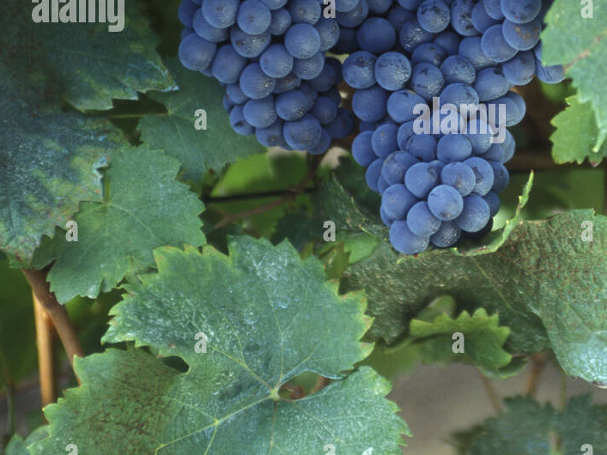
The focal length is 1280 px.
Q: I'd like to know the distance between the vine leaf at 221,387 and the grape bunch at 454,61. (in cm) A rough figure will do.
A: ~18 cm
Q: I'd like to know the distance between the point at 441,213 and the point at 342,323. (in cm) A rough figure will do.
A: ~9 cm
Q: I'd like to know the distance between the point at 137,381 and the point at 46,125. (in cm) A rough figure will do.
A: ~11 cm
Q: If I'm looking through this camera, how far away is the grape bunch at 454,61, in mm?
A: ~502 mm
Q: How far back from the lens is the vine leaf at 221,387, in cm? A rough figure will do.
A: ~55 cm
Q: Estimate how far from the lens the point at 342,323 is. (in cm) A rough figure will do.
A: ~54 cm
